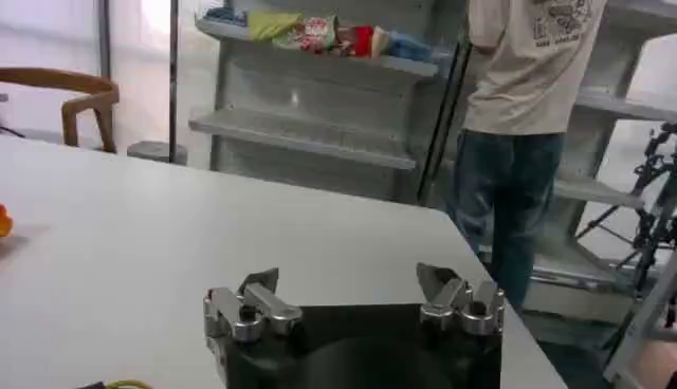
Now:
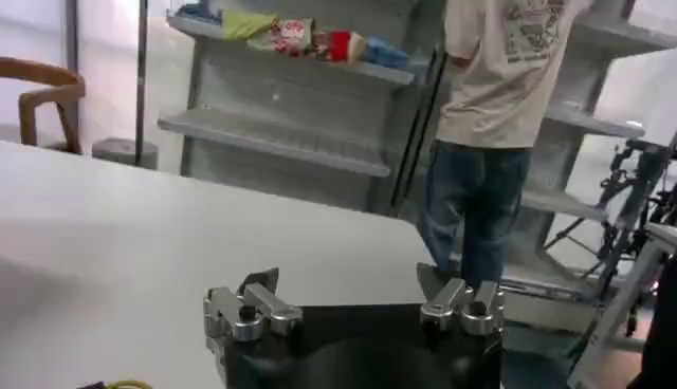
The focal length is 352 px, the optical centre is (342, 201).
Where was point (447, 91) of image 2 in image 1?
[473, 81]
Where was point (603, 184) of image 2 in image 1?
[638, 170]
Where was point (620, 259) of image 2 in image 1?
[657, 248]
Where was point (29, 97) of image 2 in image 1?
[70, 105]
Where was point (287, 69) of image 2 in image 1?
[310, 66]
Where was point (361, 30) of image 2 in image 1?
[383, 24]
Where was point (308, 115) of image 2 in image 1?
[332, 111]
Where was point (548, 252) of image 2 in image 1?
[580, 242]
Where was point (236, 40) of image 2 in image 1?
[261, 40]
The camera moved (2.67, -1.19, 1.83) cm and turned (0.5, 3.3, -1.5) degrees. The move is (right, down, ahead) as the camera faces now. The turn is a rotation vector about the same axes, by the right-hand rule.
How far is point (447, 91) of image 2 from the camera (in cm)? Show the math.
In image 1: (473, 81)
Lens distortion: small
Without the rotation = (473, 81) rotated by (-0.5, -3.3, 1.5) degrees = (453, 90)
Shift in x = 453 - 447 = 6 px, too small to triangulate
Depth by eye ≈ 124.1 cm
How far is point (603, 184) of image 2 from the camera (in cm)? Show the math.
In image 1: (638, 170)
Lens distortion: small
Without the rotation = (638, 170) rotated by (-0.5, -3.3, 1.5) degrees = (605, 182)
Shift in x = 605 - 603 = 2 px, too small to triangulate
Depth by eye ≈ 180.1 cm
